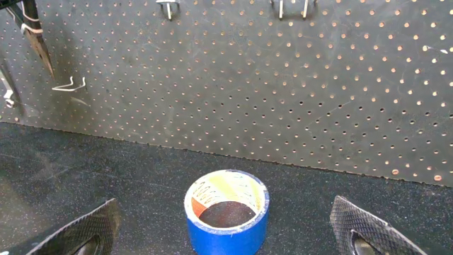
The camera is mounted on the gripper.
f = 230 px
1. Does the end effector have to travel left to line up with the pliers at (25,18)? Reply YES or NO.
YES
2. How far must the fingertips go to be at the tape roll at (231,186)?
Distance from the fingertips to the tape roll at (231,186): 19.2 centimeters.
3. Which direction along the image's vertical axis must the gripper shift to point at the pliers at (25,18)?
As shown by the wrist cam, the gripper reaches the pliers at (25,18) in aim by moving up.
